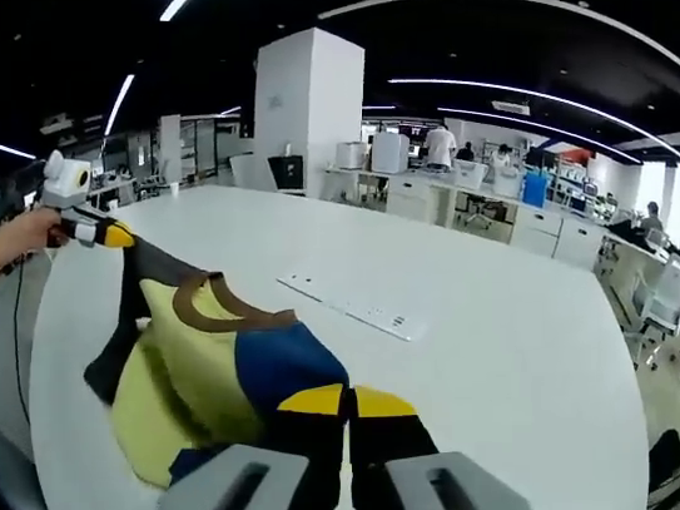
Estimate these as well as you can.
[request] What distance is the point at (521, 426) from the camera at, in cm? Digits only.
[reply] 20.3
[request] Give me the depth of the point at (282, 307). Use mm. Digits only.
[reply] 432
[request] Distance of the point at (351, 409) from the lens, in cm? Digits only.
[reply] 9.6
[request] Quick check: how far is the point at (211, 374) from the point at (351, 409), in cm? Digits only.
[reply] 11.0
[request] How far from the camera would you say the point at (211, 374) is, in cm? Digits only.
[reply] 15.2
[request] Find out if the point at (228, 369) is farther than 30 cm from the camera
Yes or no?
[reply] No
